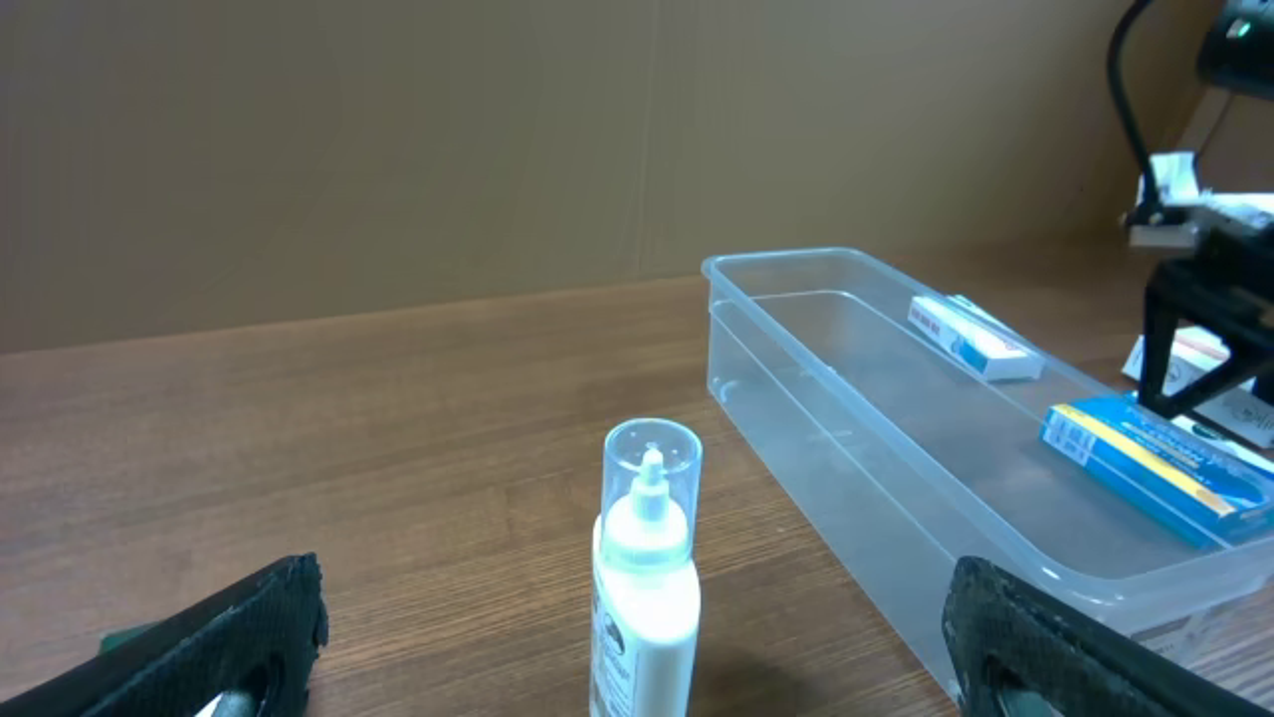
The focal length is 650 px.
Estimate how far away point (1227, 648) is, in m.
0.30
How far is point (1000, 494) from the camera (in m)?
0.35
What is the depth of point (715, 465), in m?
0.41
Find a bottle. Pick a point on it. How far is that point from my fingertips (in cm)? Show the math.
Where the fingertips would meet: pixel (632, 589), depth ≈ 9.5 cm
Bottle: pixel (651, 455), depth ≈ 19.0 cm
Ahead = object depth - fingertip depth = 19.0 - 9.5 = 9.5 cm
Right of the fingertips ≈ 0.5 cm
Down from the fingertips ≈ -0.6 cm
Distance = sqrt(ahead^2 + right^2 + down^2) = sqrt(9.5^2 + 0.5^2 + (-0.6)^2) = 9.5 cm
